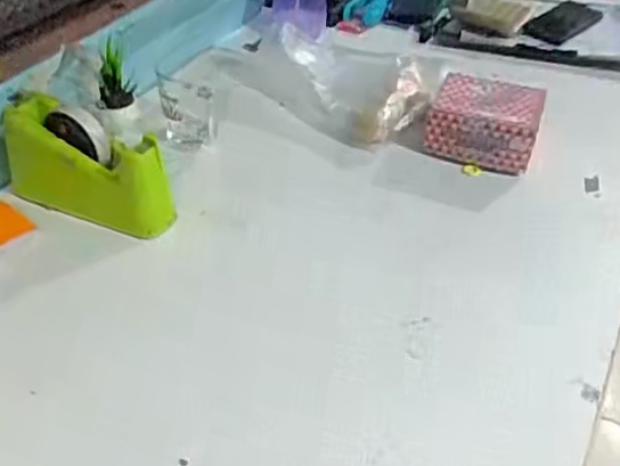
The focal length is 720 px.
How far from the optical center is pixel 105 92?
870 mm

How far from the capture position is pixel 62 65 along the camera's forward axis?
801 millimetres

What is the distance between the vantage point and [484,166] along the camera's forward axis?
909mm

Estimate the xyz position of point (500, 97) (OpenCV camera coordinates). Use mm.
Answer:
(243, -173, 924)

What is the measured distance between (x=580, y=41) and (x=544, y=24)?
8.1cm

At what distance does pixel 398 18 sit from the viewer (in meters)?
1.19

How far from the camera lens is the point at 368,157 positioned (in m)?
0.93

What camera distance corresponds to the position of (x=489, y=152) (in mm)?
896

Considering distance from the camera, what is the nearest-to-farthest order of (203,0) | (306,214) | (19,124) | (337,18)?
(19,124) → (306,214) → (203,0) → (337,18)

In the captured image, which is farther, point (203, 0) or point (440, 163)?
point (203, 0)

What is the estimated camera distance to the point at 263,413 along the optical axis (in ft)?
2.94

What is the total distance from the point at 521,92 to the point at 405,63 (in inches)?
6.36

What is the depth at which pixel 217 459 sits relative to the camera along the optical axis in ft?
2.87

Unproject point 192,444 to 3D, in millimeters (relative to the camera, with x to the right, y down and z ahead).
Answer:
(-144, 259, 868)

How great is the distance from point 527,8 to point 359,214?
58.9cm

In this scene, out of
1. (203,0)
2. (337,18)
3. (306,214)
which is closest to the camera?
(306,214)

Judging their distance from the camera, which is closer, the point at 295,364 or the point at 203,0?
the point at 295,364

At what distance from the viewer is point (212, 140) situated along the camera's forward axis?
0.89 metres

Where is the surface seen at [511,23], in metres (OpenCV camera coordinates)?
(0.332, -0.346, 1.198)

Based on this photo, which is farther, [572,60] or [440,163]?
[572,60]

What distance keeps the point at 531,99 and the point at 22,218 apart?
63.1cm

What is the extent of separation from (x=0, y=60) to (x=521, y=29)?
0.81 m

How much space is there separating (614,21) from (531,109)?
43.0 centimetres
